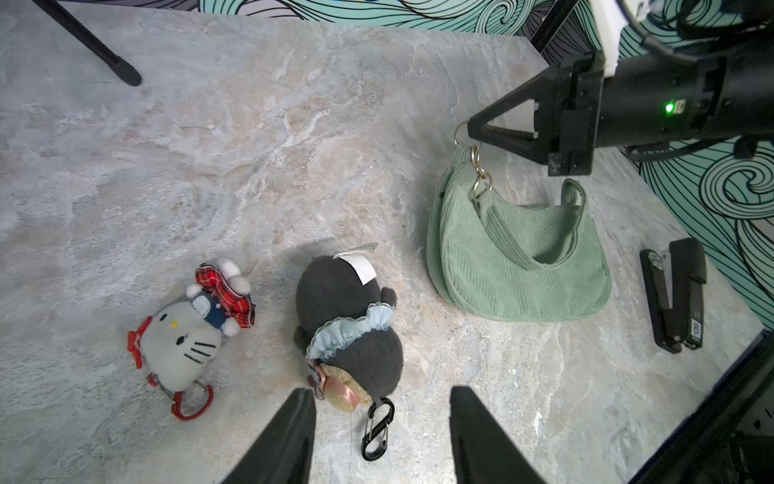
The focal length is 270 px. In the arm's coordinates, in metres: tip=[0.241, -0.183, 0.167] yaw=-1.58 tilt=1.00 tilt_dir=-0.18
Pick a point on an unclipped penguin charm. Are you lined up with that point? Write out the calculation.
Unclipped penguin charm: pixel (351, 356)
Going straight down, the gripper lands at: (340, 405)
Offset right in the picture ≈ 0.005 m
Offset up in the picture ≈ 0.029 m
Picture right, in the arm's axes = (cos(yaw), sin(yaw)) = (cos(-1.58), sin(-1.58)) = (-0.009, -1.000)
Picture up, in the arm's axes = (-sin(yaw), cos(yaw)) = (1.000, -0.009)
Move = offset right · picture right + offset up · picture up = 0.005 · (-0.009, -1.000) + 0.029 · (1.000, -0.009) = (0.029, -0.005) m
New position = tip + move = (0.241, -0.183) + (0.029, -0.005) = (0.270, -0.188) m
Distance to move = √(0.029² + (-0.005)²) = 0.029 m
Lined up (within 0.02 m)? 0.029 ≥ 0.02, so no
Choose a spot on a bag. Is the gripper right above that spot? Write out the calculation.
Bag: pixel (514, 269)
Going straight down, the gripper lands at: (340, 405)
Offset right in the picture ≈ 0.193 m
Offset up in the picture ≈ 0.128 m
Picture right, in the arm's axes = (cos(yaw), sin(yaw)) = (cos(-1.58), sin(-1.58)) = (-0.009, -1.000)
Picture up, in the arm's axes = (-sin(yaw), cos(yaw)) = (1.000, -0.009)
Move = offset right · picture right + offset up · picture up = 0.193 · (-0.009, -1.000) + 0.128 · (1.000, -0.009) = (0.126, -0.194) m
New position = tip + move = (0.241, -0.183) + (0.126, -0.194) = (0.367, -0.377) m
Distance to move = √(0.126² + (-0.194)²) = 0.231 m
Lined up (within 0.02 m)? 0.231 ≥ 0.02, so no
